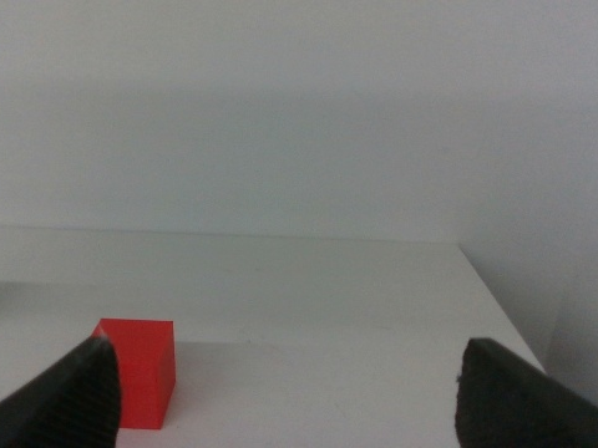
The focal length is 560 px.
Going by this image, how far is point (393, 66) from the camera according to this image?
593mm

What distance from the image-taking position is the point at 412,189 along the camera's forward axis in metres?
0.645

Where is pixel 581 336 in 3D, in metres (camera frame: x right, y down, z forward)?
(0.319, 0.128, 0.668)

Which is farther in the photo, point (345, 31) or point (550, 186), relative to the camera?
point (550, 186)

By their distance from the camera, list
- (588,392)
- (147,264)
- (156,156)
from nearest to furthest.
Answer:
(147,264)
(156,156)
(588,392)

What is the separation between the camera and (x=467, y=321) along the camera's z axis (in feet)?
1.658

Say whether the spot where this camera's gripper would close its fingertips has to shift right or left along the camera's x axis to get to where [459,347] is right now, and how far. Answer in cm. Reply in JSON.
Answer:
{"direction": "right", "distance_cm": 13.0}

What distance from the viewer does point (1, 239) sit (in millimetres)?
614

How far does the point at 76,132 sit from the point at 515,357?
58.2cm

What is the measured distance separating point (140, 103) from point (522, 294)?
1.629 ft

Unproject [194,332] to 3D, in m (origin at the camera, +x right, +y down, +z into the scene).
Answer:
(-0.086, 0.091, 0.462)

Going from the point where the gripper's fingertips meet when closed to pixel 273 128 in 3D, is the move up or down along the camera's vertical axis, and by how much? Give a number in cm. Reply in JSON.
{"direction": "up", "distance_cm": 13.6}

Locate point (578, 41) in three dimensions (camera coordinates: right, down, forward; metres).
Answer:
(0.280, -0.184, 0.593)

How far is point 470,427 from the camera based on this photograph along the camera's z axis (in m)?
0.116

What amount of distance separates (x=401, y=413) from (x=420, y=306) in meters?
0.157

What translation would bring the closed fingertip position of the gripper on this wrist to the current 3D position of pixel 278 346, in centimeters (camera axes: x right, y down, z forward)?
(-1.5, 6.6, 33.2)

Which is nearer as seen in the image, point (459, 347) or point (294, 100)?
point (459, 347)

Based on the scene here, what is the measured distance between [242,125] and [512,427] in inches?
21.10

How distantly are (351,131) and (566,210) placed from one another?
0.260 meters

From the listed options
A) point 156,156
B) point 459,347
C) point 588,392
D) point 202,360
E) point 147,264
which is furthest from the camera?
point 588,392

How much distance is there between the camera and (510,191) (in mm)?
650

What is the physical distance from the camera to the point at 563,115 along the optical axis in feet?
2.034

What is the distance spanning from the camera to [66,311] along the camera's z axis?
1.577 ft

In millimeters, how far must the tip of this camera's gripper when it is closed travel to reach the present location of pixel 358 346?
349

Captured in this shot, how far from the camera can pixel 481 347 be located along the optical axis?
0.368 feet

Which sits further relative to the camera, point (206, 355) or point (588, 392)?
point (588, 392)

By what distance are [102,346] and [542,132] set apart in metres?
0.611
